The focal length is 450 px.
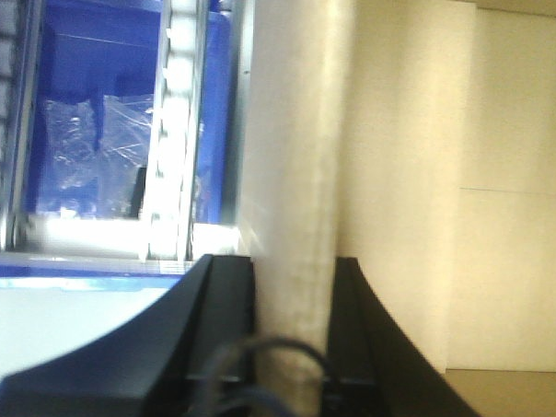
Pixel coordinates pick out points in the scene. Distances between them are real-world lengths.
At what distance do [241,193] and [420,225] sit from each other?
0.615 ft

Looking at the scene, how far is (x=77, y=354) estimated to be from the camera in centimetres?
7.2

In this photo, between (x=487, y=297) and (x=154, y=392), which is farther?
(x=487, y=297)

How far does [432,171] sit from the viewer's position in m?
0.321

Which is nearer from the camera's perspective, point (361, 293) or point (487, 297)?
point (361, 293)

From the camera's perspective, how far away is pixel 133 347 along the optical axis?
2.96 inches

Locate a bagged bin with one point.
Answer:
(98,151)

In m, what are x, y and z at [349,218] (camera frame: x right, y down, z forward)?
(0.049, 0.007, 0.317)

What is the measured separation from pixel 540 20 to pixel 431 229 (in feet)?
0.593

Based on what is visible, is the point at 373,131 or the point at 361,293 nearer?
the point at 361,293

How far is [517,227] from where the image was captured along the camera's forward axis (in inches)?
13.73

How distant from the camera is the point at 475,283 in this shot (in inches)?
13.53

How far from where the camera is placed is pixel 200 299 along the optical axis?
95mm

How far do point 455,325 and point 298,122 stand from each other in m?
0.307

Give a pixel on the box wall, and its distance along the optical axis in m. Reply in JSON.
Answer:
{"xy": [410, 169], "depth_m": 0.319}

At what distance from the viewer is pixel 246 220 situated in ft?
0.458

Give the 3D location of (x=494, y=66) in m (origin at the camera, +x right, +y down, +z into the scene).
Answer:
(0.160, -0.105, 0.337)

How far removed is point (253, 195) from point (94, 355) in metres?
0.063

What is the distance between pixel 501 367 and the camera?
0.349 meters
